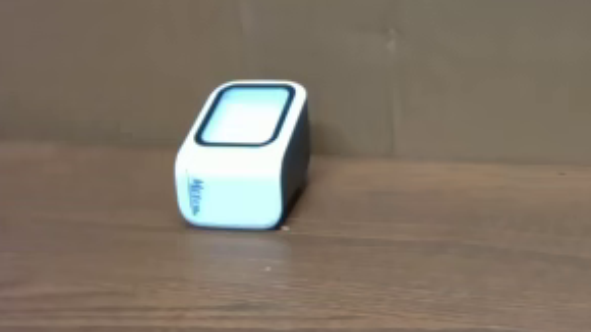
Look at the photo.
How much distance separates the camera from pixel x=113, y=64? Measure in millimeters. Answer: About 734 mm.
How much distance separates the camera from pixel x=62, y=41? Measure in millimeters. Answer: About 748 mm.
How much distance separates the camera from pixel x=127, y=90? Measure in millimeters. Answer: About 740 mm.
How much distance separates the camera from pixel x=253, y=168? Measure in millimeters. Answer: About 519 mm.
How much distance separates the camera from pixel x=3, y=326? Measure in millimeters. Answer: About 461 mm.
